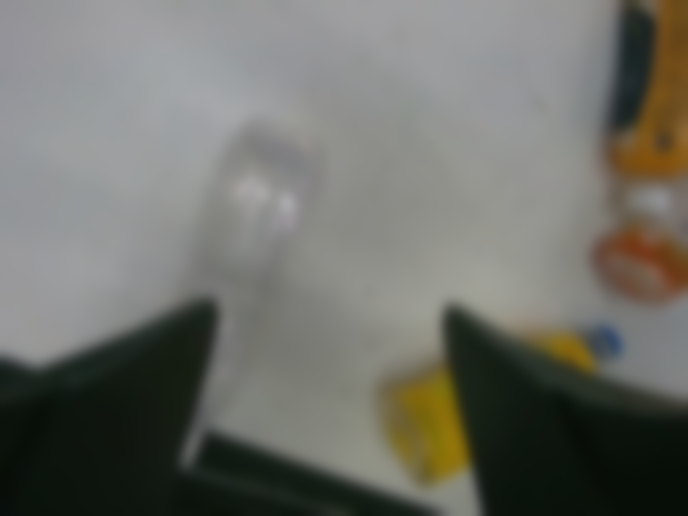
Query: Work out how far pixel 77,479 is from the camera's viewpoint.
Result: ~75 mm.
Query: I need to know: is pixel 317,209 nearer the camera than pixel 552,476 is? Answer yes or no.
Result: No.
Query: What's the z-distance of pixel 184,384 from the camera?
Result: ~123 mm.
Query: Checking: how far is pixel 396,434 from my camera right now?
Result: ~315 mm.
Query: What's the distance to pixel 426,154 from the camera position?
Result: ~318 mm.
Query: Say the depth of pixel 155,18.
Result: ~250 mm.
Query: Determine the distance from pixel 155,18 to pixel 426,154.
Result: ~198 mm.
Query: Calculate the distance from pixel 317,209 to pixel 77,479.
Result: ~238 mm.
